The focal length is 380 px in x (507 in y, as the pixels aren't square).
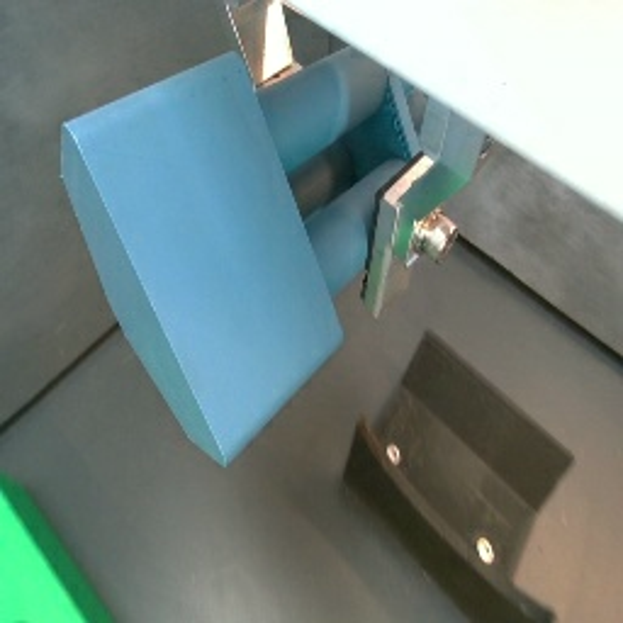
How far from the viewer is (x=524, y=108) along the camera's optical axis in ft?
0.203

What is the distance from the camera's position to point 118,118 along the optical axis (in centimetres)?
8.6

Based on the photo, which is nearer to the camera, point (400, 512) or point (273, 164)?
point (273, 164)

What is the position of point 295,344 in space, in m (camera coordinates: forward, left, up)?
(0.106, 0.002, -0.006)

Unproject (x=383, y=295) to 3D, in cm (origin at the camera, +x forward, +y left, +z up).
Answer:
(13.5, -2.8, 0.5)

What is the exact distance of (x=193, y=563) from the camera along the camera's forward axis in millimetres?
258

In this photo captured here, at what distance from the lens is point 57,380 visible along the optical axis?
1.029ft

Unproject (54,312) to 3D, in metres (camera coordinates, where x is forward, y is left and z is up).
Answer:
(0.305, 0.202, 0.001)

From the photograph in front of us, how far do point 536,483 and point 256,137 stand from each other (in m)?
0.278

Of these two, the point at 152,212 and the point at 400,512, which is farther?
the point at 400,512

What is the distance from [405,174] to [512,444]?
0.742 feet

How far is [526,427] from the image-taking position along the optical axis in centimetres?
27.2

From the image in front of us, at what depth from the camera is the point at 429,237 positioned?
11.9 centimetres

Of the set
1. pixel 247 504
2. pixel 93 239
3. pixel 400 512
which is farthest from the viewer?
pixel 247 504

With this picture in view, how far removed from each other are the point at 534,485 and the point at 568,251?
174 mm

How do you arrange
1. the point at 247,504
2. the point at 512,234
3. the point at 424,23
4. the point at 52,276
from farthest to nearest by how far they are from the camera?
the point at 512,234 > the point at 52,276 > the point at 247,504 > the point at 424,23

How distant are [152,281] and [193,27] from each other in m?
0.341

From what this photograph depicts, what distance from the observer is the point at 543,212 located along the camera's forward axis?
356mm

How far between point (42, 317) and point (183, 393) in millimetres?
267

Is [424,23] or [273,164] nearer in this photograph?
[424,23]

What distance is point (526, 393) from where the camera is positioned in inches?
12.73

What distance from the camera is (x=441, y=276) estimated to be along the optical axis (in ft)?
1.239
